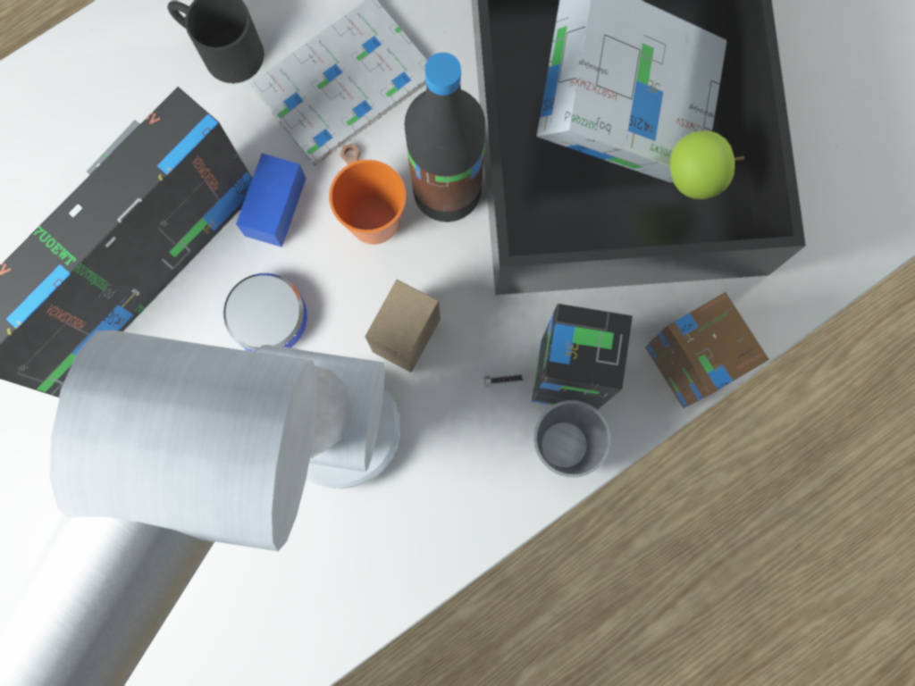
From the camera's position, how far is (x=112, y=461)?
467 mm

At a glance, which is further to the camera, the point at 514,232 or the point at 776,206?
the point at 514,232

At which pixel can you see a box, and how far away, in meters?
(582,356), 0.901 meters

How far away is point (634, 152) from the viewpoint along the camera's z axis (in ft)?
3.365

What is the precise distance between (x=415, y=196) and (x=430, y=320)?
6.08 inches

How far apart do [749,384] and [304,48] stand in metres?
1.167

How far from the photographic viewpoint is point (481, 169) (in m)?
1.021

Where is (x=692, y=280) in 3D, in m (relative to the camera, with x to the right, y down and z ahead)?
(0.256, -0.068, 1.100)

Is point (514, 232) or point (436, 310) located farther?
point (514, 232)

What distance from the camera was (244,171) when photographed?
105.7cm

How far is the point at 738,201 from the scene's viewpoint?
111.9cm

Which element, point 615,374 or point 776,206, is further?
point 776,206

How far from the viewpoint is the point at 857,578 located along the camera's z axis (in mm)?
1885

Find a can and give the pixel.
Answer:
(264, 312)

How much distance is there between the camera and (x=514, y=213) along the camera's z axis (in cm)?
111.7

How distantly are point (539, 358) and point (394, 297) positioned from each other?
0.560 feet

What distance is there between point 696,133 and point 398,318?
35.0 centimetres

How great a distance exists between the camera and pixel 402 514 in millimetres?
1062

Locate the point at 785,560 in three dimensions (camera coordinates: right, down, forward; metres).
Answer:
(0.613, 0.406, 1.890)
